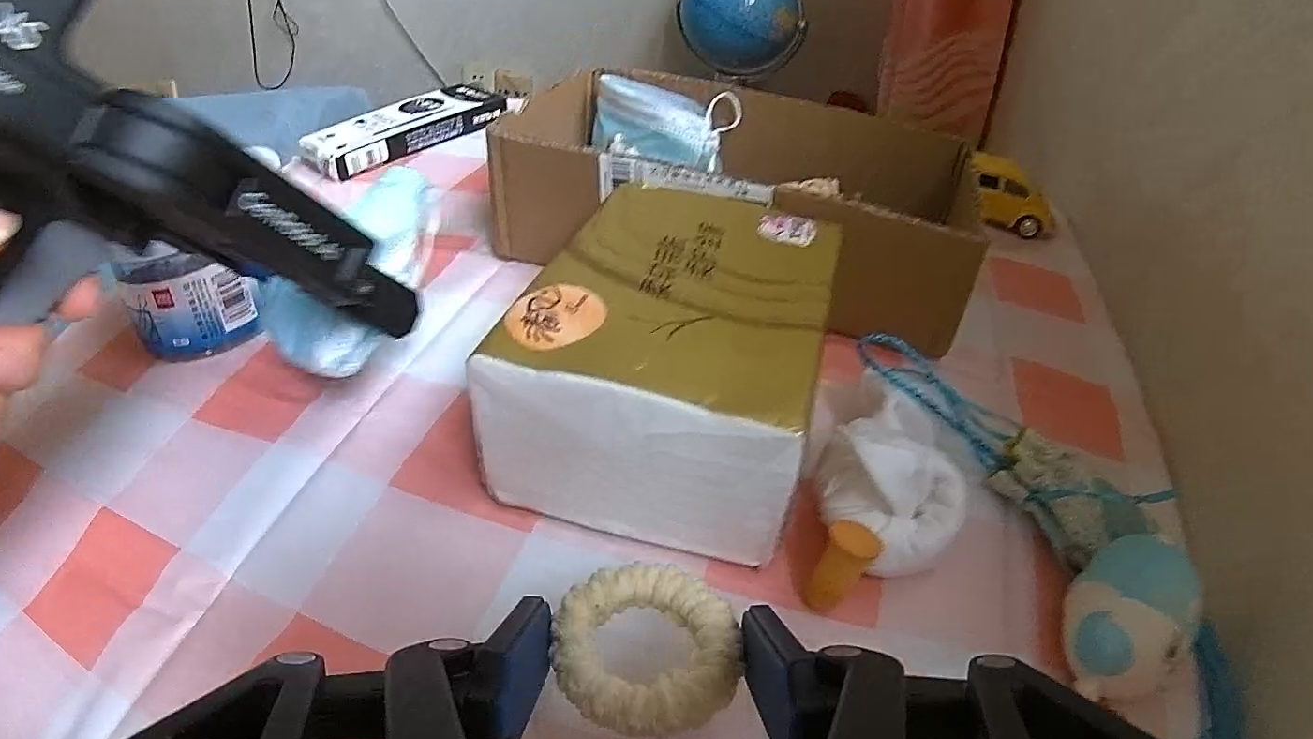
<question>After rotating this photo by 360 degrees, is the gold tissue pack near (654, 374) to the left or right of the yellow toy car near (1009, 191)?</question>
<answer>left</answer>
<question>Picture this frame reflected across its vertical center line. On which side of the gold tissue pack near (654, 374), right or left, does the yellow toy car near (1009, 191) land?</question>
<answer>left</answer>
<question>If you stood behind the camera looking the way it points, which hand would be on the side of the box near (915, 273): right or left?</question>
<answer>right</answer>
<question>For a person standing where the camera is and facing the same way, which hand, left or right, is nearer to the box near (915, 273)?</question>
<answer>right</answer>
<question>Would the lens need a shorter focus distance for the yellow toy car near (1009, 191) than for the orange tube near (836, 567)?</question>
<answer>no</answer>
